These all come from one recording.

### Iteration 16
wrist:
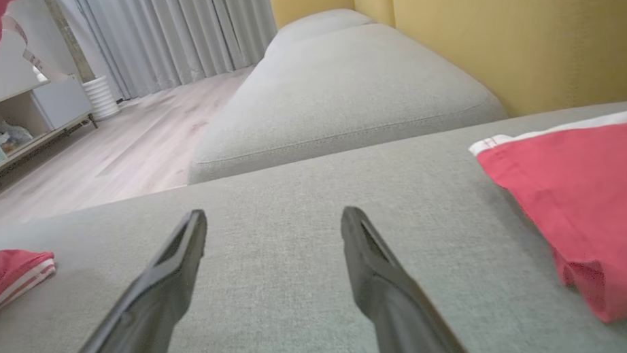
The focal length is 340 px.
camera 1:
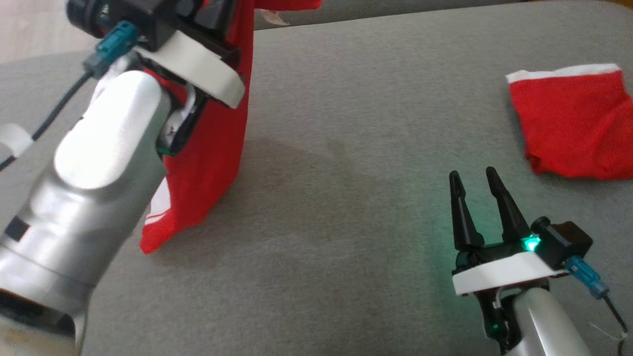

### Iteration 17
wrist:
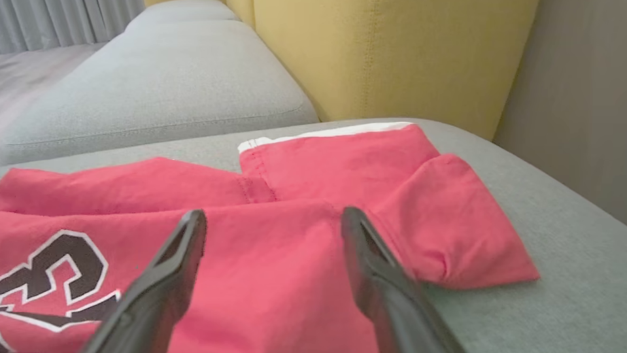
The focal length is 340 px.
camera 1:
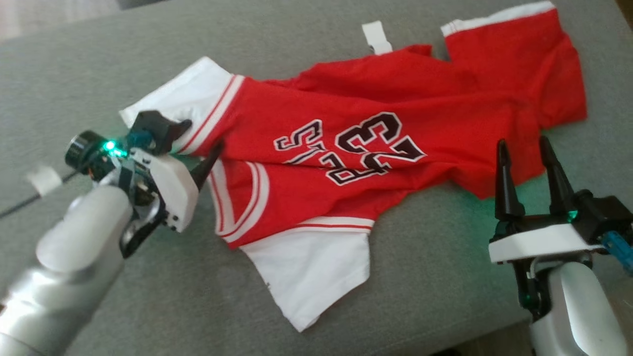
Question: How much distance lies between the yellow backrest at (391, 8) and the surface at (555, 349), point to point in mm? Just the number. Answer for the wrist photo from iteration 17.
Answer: 467

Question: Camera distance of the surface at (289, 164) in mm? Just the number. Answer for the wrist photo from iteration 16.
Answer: 404

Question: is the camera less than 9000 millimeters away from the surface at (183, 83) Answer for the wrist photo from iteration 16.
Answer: yes

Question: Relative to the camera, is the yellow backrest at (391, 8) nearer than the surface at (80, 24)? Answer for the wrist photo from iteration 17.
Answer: yes

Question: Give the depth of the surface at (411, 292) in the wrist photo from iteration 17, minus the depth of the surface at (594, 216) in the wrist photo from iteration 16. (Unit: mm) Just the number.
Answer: -105

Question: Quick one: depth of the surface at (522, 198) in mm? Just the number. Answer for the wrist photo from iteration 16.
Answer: 206

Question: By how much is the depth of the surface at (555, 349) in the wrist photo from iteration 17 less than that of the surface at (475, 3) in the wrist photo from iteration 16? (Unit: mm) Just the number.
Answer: 520

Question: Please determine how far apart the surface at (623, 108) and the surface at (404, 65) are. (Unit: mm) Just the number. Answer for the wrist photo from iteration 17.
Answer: 300

